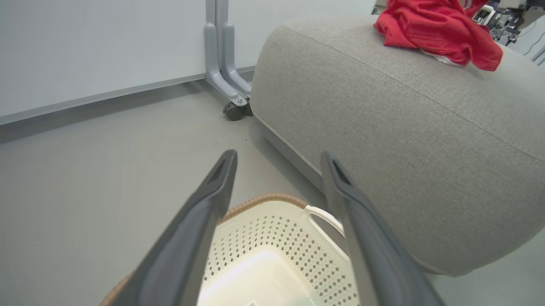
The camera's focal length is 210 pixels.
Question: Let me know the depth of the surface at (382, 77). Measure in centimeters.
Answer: Roughly 30.4 cm.

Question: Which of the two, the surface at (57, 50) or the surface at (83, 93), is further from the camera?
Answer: The surface at (83, 93).

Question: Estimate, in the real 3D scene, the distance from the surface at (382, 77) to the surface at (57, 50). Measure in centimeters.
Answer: Roughly 65.6 cm.

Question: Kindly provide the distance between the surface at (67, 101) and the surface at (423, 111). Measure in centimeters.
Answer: Roughly 75.0 cm.

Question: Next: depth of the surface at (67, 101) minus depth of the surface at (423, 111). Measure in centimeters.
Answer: Roughly 22.8 cm.

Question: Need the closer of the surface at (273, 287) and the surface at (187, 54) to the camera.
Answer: The surface at (273, 287).

